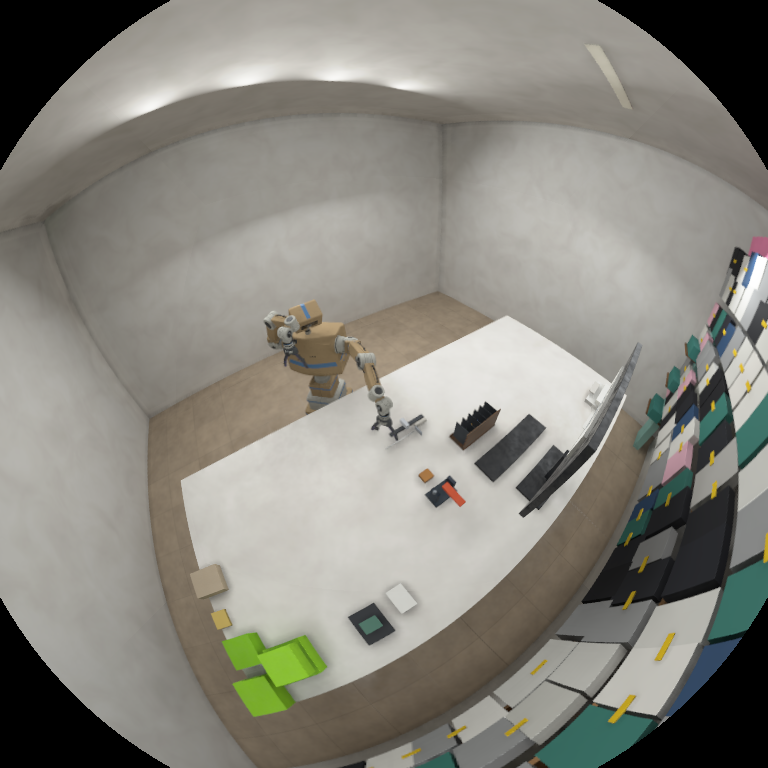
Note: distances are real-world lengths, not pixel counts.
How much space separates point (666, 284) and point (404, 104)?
130.20 inches

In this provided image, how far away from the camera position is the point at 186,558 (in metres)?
1.501

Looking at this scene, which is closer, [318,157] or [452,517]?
[452,517]

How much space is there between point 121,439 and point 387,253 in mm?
4207

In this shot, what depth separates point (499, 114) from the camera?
1651 millimetres

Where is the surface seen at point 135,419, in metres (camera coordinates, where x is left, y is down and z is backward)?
(3.133, 0.448, -2.272)

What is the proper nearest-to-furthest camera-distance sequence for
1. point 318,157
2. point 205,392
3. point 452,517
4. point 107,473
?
point 452,517, point 107,473, point 318,157, point 205,392

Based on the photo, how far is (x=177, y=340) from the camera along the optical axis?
247.6cm

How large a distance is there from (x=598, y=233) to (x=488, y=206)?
156.3 cm

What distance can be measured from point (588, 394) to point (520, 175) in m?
2.694

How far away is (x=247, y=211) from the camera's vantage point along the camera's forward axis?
2170 millimetres

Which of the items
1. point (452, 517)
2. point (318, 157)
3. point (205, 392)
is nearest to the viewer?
point (452, 517)

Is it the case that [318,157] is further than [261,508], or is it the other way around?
[318,157]

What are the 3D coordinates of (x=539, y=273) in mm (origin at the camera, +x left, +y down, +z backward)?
(-1988, -1412, -2777)

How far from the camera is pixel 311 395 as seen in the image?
79.30 inches

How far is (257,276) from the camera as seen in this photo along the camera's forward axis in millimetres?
2704

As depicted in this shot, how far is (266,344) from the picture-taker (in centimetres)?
330.2

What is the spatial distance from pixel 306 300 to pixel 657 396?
14.558 feet

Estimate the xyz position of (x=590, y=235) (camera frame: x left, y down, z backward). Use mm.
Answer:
(-2257, -1623, -1943)

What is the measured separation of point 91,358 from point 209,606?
276.0 centimetres

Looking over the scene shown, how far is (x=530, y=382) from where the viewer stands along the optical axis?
172.2 cm

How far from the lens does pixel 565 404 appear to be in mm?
1551
